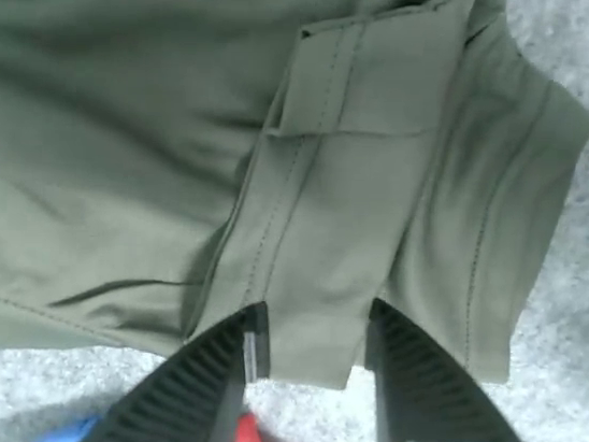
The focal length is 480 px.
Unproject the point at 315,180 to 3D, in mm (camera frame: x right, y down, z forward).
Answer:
(7, -13, 156)

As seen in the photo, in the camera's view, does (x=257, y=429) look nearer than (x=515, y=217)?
No

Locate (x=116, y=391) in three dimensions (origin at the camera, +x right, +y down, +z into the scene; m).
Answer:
(-0.070, 0.067, 0.191)

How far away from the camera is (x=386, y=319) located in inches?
4.71

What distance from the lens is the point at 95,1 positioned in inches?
5.48

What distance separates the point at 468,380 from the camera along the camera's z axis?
95 millimetres

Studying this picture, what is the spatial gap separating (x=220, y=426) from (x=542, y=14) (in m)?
0.147

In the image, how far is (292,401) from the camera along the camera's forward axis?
20.1cm

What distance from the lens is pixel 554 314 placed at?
7.59 inches

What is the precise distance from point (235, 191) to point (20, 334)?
90 mm

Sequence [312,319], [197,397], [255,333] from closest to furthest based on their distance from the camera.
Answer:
[197,397]
[255,333]
[312,319]

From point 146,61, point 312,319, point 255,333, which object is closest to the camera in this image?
point 255,333

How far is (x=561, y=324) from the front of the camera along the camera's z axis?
0.639 feet

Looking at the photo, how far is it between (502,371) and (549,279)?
0.139 ft

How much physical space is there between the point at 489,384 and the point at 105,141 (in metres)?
0.178

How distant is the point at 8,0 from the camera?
0.452 ft

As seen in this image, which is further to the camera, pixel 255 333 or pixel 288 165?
pixel 288 165

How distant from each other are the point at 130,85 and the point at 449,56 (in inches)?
3.80

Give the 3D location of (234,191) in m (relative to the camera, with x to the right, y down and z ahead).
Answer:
(-0.020, -0.010, 0.163)

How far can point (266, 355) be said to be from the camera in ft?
0.404

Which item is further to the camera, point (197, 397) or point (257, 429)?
point (257, 429)

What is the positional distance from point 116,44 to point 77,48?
0.037 ft

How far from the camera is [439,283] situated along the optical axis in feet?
0.601
